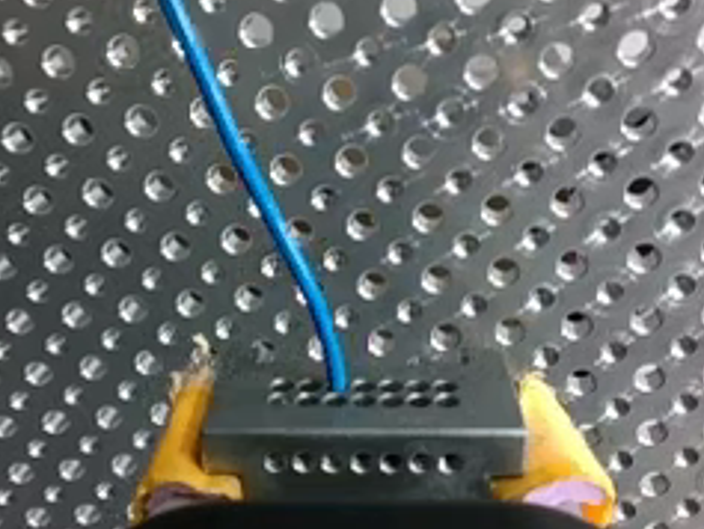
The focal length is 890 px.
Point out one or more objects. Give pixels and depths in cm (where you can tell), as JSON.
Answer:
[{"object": "blue cable", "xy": [236, 158]}, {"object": "dark connector block", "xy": [363, 408], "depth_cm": 11.4}]

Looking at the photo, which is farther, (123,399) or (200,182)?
(123,399)

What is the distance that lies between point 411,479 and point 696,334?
0.18 meters

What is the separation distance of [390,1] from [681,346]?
0.443 ft

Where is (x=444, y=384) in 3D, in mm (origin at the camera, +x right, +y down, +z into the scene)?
(12, 16, 119)

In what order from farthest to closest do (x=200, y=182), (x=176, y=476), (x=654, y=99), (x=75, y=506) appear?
1. (x=75, y=506)
2. (x=200, y=182)
3. (x=654, y=99)
4. (x=176, y=476)

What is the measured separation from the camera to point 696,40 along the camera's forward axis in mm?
236

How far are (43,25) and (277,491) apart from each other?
190 millimetres

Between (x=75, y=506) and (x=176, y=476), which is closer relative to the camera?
(x=176, y=476)

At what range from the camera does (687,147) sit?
24.8 cm

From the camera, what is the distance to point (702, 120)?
0.24m

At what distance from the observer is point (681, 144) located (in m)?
0.25

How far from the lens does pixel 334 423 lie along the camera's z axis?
111 mm

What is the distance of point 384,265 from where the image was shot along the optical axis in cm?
27.3

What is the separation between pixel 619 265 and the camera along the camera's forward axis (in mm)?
263

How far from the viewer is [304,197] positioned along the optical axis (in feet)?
0.88

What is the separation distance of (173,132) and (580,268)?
0.13m

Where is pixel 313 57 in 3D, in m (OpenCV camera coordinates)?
(-0.011, -0.058, 0.251)
